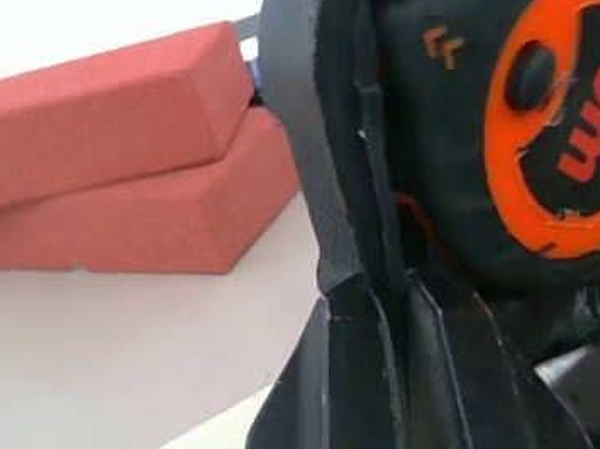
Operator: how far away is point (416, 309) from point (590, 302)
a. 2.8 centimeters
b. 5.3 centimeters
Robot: b
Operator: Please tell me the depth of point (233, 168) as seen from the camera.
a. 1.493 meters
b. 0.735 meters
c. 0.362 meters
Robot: c
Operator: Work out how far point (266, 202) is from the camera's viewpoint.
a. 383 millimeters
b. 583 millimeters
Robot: a
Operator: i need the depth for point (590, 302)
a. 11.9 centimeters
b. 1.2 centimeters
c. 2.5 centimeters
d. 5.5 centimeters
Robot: a
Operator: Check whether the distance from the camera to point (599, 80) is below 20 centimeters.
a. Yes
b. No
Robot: a
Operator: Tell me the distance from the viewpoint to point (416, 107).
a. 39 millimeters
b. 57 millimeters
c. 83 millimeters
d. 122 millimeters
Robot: c
